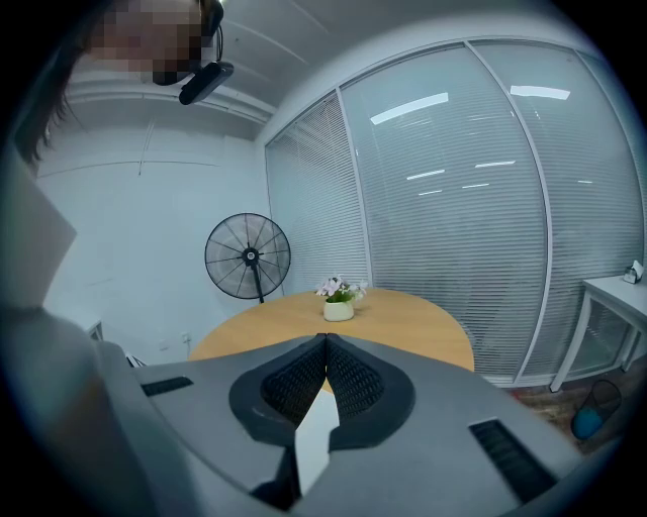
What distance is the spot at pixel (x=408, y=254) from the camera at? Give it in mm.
about 844 millimeters

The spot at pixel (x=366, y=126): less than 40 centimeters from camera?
no

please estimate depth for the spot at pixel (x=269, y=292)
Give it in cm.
about 139.2 centimeters

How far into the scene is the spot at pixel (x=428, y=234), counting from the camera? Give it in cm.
about 75.9 centimeters

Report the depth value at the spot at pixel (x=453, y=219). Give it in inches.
about 26.1 inches

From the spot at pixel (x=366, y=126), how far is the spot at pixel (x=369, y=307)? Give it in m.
about 1.148 meters

